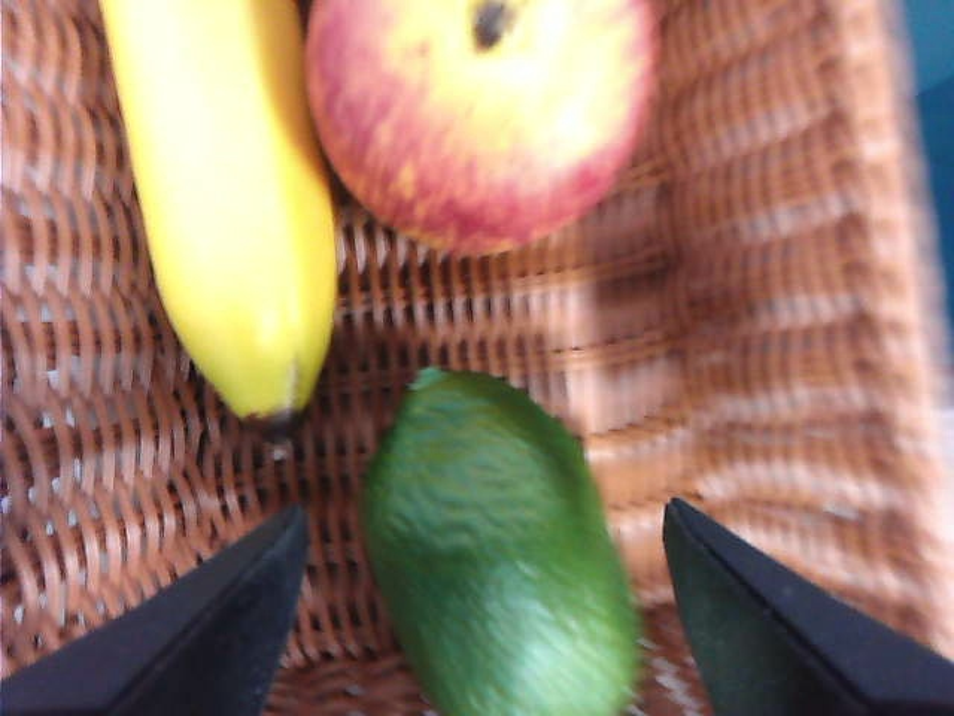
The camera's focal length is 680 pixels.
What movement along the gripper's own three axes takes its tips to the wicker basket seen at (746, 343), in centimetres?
right: 6.2 centimeters, up: 1.6 centimeters, forward: 5.2 centimeters

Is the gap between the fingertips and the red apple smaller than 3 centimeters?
no

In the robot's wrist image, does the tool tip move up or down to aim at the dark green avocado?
down

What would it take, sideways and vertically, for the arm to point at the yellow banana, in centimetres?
left: 5.5 centimeters, up: 5.4 centimeters

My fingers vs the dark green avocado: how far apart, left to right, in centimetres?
right: 0.1 centimeters

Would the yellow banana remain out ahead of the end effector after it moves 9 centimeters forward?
no

